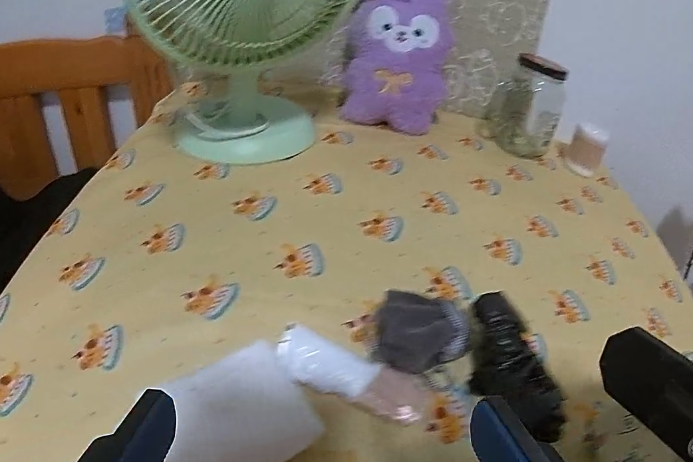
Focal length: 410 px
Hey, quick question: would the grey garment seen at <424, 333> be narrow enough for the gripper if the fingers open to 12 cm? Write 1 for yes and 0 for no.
1
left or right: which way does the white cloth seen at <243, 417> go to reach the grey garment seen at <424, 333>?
right
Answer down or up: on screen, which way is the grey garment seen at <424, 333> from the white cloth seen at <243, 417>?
up
